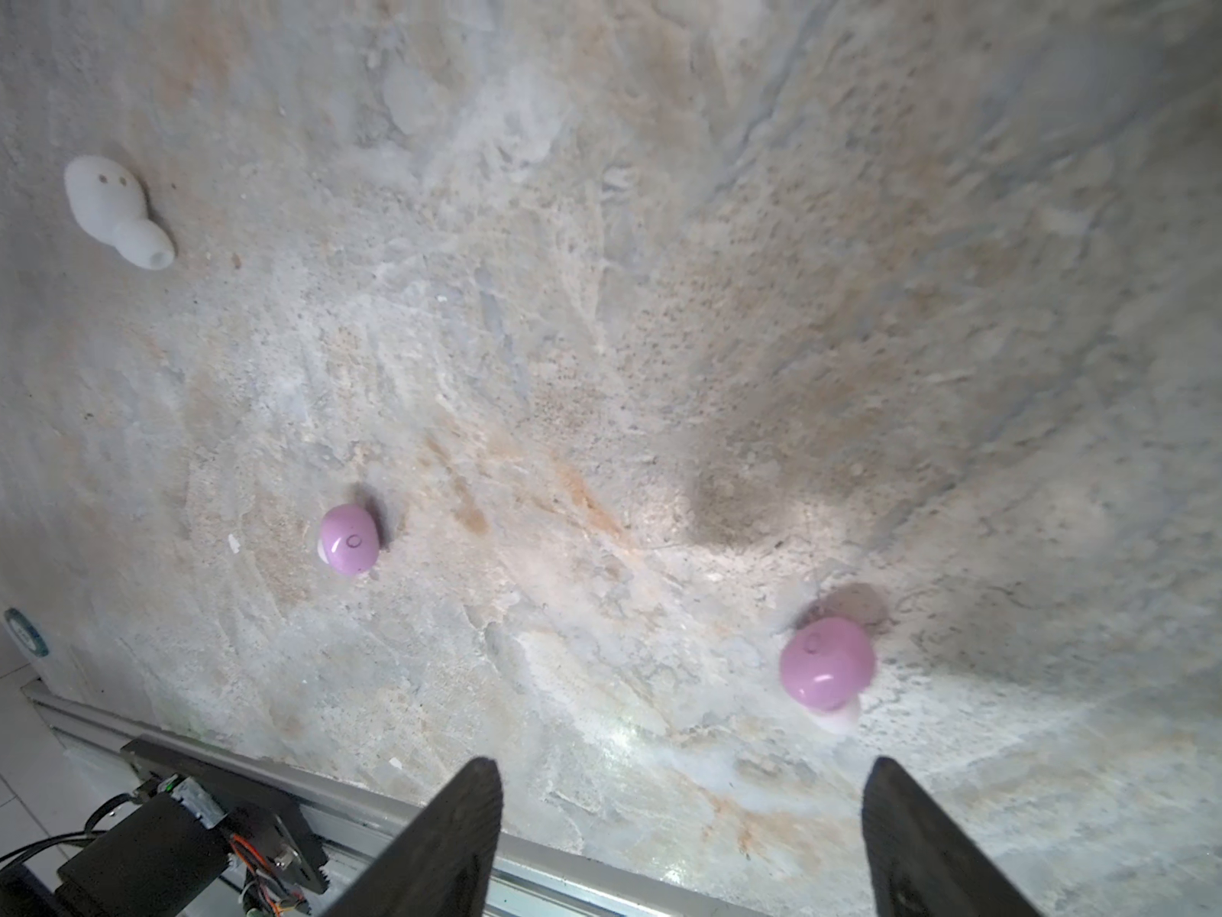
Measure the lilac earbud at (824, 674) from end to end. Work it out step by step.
True size: about 2.0 cm
Edge pixels: (803, 707), (858, 624)
Size in pixels = sqrt((858 - 803)^2 + (707 - 624)^2) = 100 px
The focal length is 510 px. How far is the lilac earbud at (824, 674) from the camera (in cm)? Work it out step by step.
Depth = focal length * true size / size in pixels = 510 * 2.0 / 100 = 10.2 cm
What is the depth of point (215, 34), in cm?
11.9
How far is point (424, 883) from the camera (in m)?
0.07
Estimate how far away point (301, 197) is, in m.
0.13
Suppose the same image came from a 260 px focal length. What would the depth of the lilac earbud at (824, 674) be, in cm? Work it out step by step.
Depth = focal length * true size / size in pixels = 260 * 2.0 / 100 = 5.2 cm
